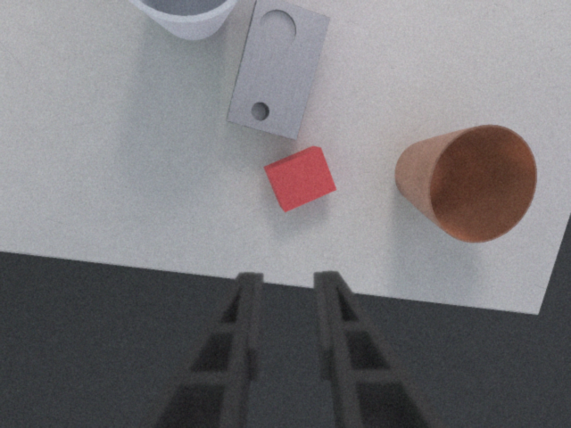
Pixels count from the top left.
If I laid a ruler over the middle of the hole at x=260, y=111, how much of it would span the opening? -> 0.5 in
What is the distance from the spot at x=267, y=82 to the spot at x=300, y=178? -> 2.8 in
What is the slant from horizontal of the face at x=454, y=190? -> 79 degrees
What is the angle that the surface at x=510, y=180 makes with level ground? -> 82 degrees
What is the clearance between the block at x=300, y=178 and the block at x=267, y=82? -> 0.5 in
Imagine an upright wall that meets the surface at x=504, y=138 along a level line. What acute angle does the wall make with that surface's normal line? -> 82 degrees
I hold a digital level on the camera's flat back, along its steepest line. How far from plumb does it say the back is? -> 75 degrees
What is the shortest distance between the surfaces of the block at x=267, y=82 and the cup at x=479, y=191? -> 3.4 in
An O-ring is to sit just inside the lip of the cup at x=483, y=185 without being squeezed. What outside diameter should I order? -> 3.0 in
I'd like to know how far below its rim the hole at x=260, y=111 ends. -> 0.9 in
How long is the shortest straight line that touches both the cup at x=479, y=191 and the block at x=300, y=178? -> 2.1 in
